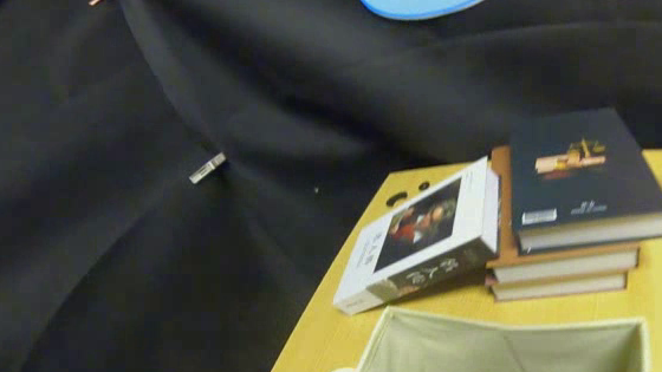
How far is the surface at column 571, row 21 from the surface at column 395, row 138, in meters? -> Looks like 0.449 m.
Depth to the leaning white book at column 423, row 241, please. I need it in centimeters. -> Close to 44.9 cm.
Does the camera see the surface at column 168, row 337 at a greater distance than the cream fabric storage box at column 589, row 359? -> yes
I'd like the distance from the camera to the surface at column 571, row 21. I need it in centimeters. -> I'd estimate 53.1 cm.
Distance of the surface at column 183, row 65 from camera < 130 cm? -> yes
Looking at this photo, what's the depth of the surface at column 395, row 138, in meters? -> 0.826 m or so.
